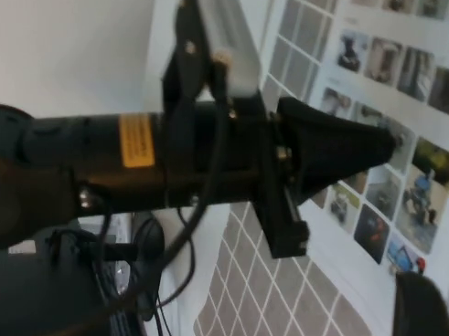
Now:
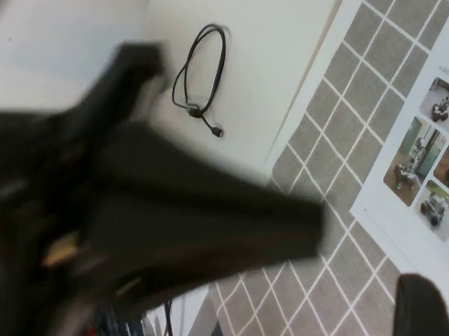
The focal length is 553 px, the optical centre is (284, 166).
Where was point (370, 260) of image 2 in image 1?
[301, 266]
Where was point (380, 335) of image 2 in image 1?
[313, 335]
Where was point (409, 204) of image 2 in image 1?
[322, 207]
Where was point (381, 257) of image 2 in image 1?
[308, 262]
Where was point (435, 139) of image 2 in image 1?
hidden
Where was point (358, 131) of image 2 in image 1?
hidden
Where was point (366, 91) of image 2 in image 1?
hidden
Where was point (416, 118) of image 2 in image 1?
hidden
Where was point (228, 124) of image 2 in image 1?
hidden
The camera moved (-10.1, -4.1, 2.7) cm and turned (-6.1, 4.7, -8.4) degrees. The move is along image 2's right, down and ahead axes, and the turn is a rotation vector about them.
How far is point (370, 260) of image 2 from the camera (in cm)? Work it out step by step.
In image 1: (301, 266)
Lens distortion: small
Without the rotation = (301, 266) rotated by (6.1, -4.7, 8.4) degrees = (245, 205)
Parallax in x = 245 − 370 = -125 px
Pixels from centre = 245 − 284 = -39 px
Depth = (focal length × move right − pixels from centre × move ahead) ÷ parallax = (553 × (-10.1) − (-39) × 2.7) ÷ (-125) = (-5585.3 − (-105.3)) ÷ (-125) = -5480 ÷ (-125) = 43.8 cm
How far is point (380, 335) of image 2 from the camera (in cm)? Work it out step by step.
In image 1: (313, 335)
Lens distortion: small
Without the rotation = (313, 335) rotated by (6.1, -4.7, 8.4) degrees = (247, 272)
Parallax in x = 247 − 380 = -133 px
Pixels from centre = 247 − 284 = -37 px
Depth = (focal length × move right − pixels from centre × move ahead) ÷ parallax = (553 × (-10.1) − (-37) × 2.7) ÷ (-133) = (-5585.3 − (-99.9)) ÷ (-133) = -5485.4 ÷ (-133) = 41.2 cm
